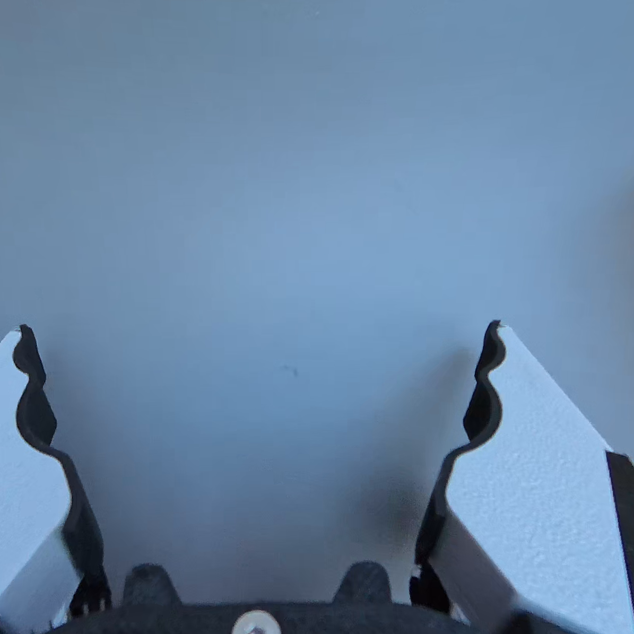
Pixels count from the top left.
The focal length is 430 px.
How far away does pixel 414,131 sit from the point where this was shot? Looks like 19.2 centimetres.
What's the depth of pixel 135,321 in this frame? Maybe 14.9 centimetres.
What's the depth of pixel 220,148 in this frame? Estimated at 17.9 centimetres.
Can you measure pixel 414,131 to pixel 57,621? ~19.9 centimetres
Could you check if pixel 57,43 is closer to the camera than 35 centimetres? yes
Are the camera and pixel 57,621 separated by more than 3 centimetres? yes
